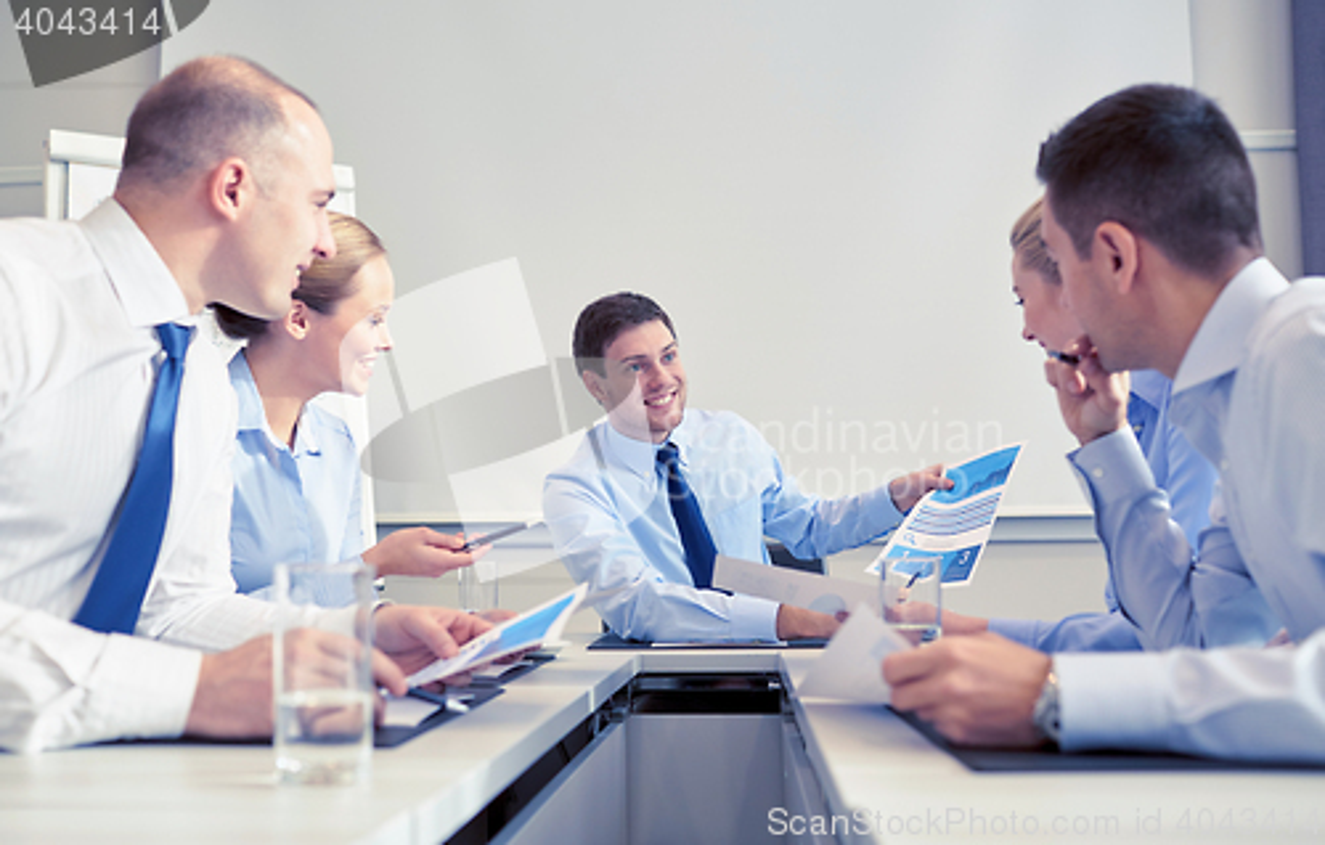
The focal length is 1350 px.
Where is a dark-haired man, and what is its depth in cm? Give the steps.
Pixel: (687, 496)
Endpoints: (576, 321), (825, 634)
Span in pixels = √((825 − 576)² + (634 − 321)²) = 400 px
True span ≈ 75.4 cm
Depth = focal length × true span ÷ span in pixels = 1350 × 75.4 ÷ 400 = 254.5 cm
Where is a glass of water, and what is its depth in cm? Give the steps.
Pixel: (324, 674)
Endpoints: (321, 782), (324, 565)
Span in pixels = √((324 − 321)² + (782 − 565)²) = 217 px
True span ≈ 16.0 cm
Depth = focal length × true span ÷ span in pixels = 1350 × 16.0 ÷ 217 = 99.5 cm
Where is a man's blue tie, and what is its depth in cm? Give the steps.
Pixel: (141, 504)
Endpoints: (109, 631), (184, 329)
Span in pixels = √((184 − 109)² + (631 − 329)²) = 311 px
True span ≈ 30.1 cm
Depth = focal length × true span ÷ span in pixels = 1350 × 30.1 ÷ 311 = 130.7 cm
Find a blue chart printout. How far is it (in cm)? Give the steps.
Pixel: (955, 520)
Endpoints: (878, 573), (1018, 446)
Span in pixels = √((1018 − 878)² + (573 − 446)²) = 189 px
True span ≈ 25.2 cm
Depth = focal length × true span ÷ span in pixels = 1350 × 25.2 ÷ 189 = 180.0 cm
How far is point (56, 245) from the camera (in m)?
1.404
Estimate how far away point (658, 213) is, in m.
3.195
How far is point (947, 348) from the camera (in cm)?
311.0
